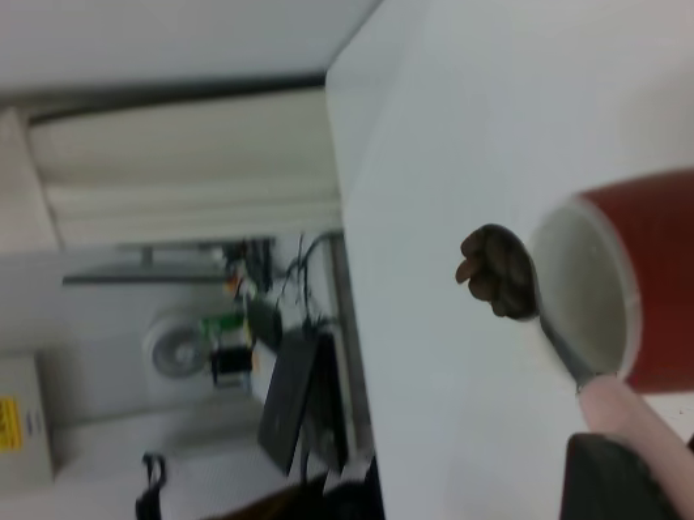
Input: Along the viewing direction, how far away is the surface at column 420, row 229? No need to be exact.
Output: It's roughly 708 mm from the lens.
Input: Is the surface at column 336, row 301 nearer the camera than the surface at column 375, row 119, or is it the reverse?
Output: The surface at column 375, row 119 is in front.
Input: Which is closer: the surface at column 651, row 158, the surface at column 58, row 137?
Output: The surface at column 651, row 158, I think.
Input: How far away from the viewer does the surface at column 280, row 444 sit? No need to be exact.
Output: Looks like 1441 mm.
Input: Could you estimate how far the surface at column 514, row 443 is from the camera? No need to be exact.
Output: 586 mm, roughly.
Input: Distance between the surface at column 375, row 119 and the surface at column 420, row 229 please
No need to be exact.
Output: Straight line: 137 mm.
